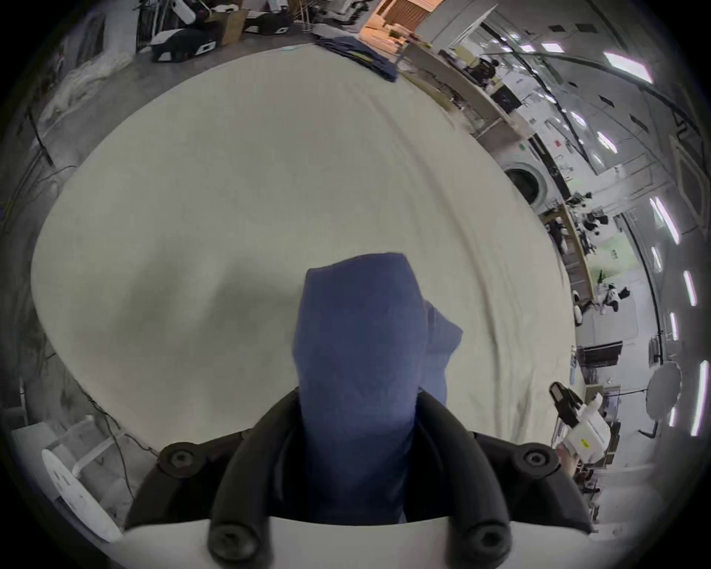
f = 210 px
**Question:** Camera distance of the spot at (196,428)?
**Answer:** 114 millimeters

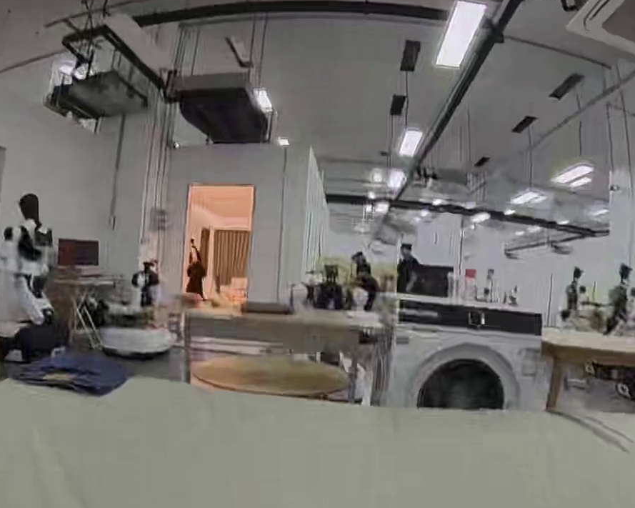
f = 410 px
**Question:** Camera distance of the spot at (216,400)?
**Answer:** 909 millimeters

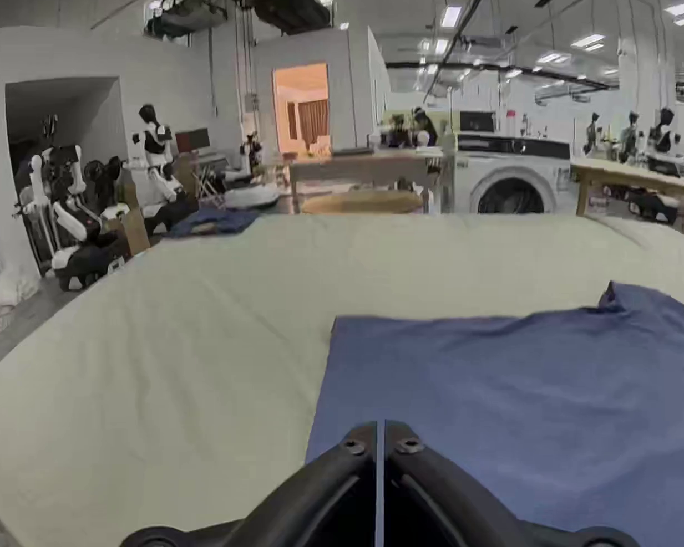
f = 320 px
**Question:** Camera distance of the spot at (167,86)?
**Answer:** 4272 millimeters

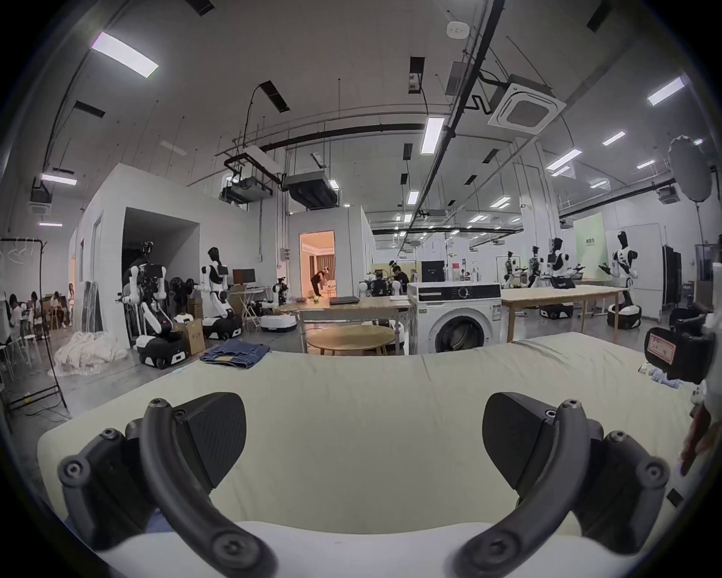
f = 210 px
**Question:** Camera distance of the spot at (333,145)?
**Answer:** 5781 millimeters

